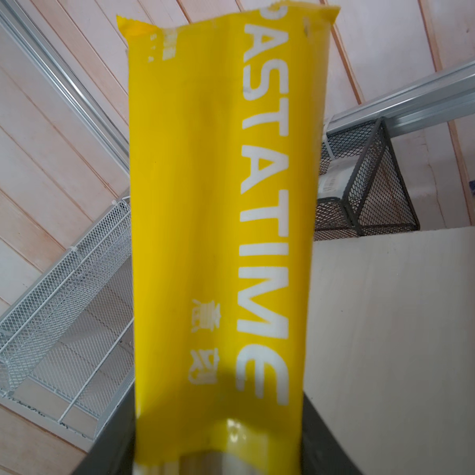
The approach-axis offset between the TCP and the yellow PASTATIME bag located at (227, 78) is 0.6 in.
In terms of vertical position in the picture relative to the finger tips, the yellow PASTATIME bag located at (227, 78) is further up.
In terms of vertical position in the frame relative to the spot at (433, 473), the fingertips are further up.
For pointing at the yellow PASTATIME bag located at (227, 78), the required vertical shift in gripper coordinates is up.
